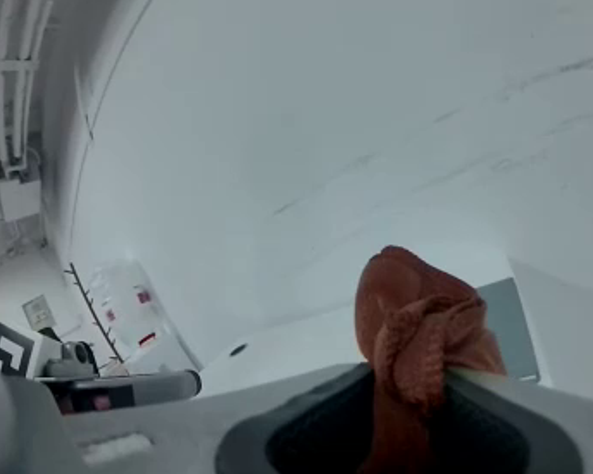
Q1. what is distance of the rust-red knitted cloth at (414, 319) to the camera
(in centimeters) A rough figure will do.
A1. 9 centimeters

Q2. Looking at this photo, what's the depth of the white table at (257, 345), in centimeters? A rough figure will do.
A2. 79 centimeters

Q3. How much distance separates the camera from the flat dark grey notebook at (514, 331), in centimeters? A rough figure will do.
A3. 22 centimeters

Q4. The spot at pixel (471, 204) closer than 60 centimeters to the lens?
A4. yes

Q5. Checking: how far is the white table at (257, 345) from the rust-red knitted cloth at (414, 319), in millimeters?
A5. 776 millimeters

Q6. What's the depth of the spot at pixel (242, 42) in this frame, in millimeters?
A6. 682 millimeters

